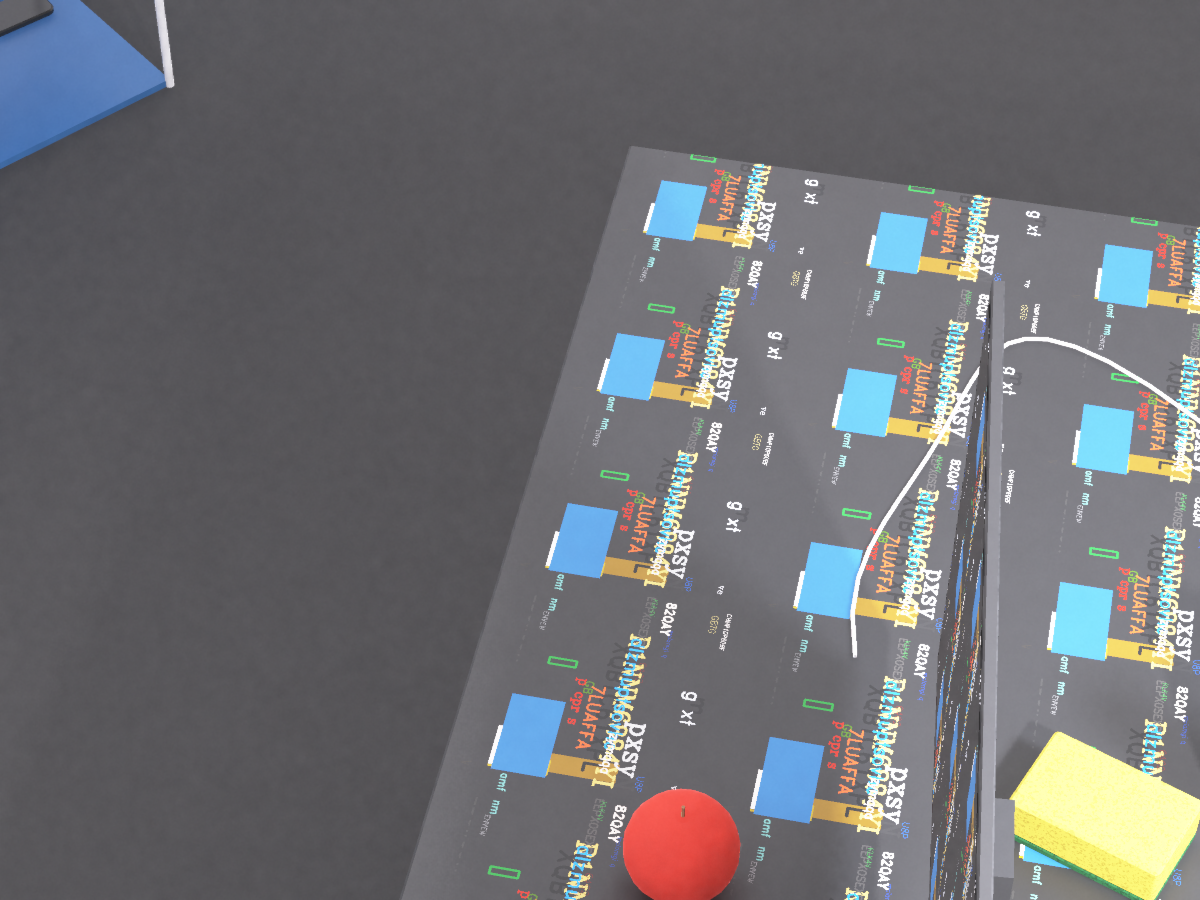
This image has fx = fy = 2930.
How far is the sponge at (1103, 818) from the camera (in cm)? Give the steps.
Actual size ≈ 11.8 cm
Edges: (1023, 778), (1181, 857)
Apparent size = sqrt((1181 - 1023)^2 + (857 - 778)^2) = 177 px
Depth = focal length * actual size / apparent size = 2930 * 11.8 / 177 = 195.3 cm
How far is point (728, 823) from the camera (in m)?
1.96
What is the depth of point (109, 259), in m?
3.36
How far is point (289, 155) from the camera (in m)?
3.48
